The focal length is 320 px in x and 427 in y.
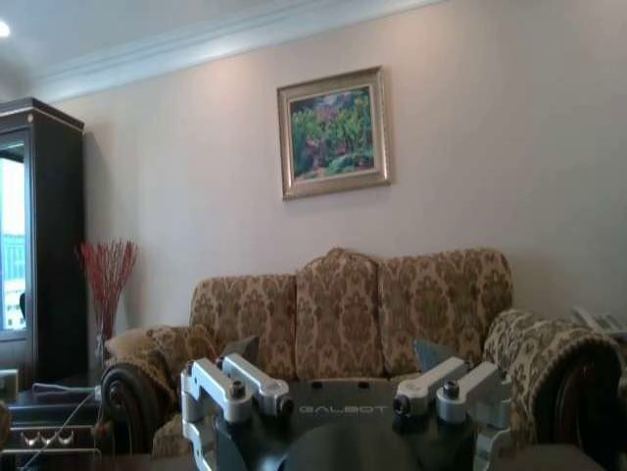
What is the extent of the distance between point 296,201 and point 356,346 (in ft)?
3.025

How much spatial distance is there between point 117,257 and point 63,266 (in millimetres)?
376

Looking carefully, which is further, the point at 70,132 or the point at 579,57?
the point at 70,132

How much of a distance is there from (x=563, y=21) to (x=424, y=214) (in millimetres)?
1293

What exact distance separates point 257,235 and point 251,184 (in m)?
0.298

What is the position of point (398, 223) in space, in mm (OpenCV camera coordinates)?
(568, -95, 2205)

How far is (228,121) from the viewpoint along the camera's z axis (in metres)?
2.488

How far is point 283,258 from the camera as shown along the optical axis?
2339mm

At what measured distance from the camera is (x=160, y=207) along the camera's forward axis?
2.563 m

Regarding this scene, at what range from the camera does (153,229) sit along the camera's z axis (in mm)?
2562

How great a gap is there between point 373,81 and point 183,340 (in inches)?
69.74

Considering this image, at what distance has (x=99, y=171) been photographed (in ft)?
8.881

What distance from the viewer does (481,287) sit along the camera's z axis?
177.4 centimetres

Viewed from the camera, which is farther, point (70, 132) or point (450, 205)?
point (70, 132)

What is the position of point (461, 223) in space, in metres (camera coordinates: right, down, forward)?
(0.974, -0.092, 2.122)

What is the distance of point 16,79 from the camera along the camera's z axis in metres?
2.882

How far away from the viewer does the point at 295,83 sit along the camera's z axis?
2381 mm

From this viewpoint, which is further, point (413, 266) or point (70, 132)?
point (70, 132)

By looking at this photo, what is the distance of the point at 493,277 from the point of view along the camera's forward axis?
177.3 centimetres

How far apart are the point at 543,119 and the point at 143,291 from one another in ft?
9.979

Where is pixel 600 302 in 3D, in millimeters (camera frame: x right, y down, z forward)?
(1739, 281, 1933)
